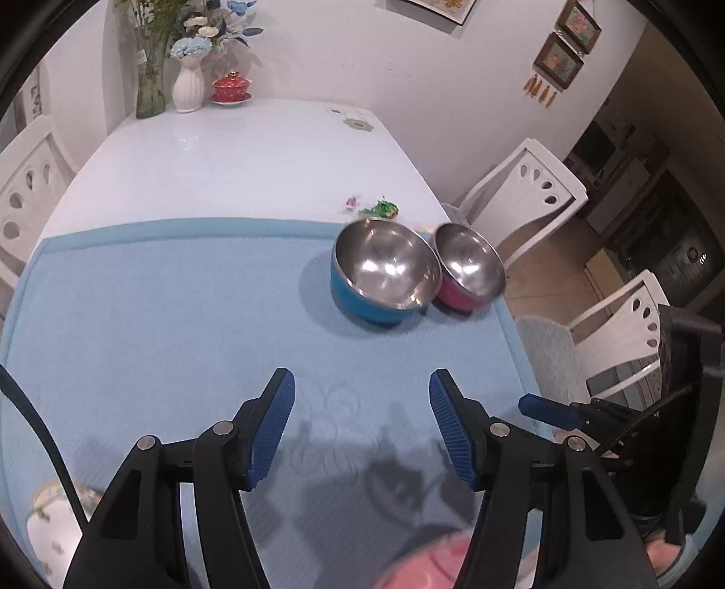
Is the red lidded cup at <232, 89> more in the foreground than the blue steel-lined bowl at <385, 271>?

No

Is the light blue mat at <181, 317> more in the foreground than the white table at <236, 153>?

Yes

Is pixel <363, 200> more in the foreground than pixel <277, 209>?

No

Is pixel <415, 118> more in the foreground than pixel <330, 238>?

No

